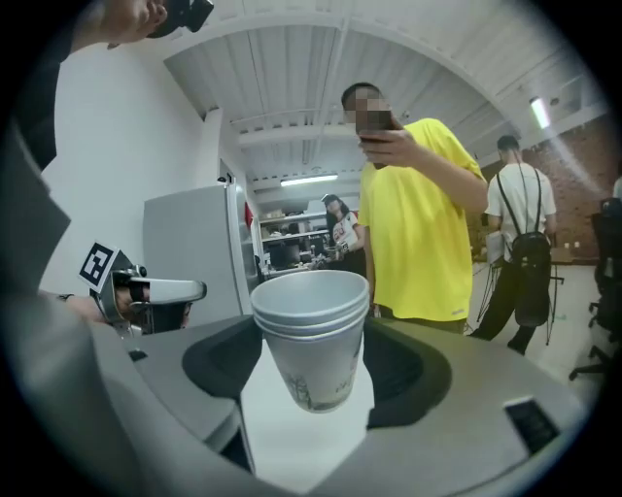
The distance between the lens and the spot at pixel <300, 209> is 13.7 feet.
The distance between the lens and the spot at pixel <315, 117> is 5.6 feet.
The distance between the lens and the spot at pixel <315, 130> is 6.1 feet.
The distance between the lens and the spot at pixel <310, 177> is 9.2 feet.
The distance between the lens and the spot at pixel <309, 230> is 11.9 feet.
The distance between the lens and the spot at pixel <244, 130> is 5.6 feet.
The distance from the camera to the spot at pixel <223, 261> is 2.1 feet.
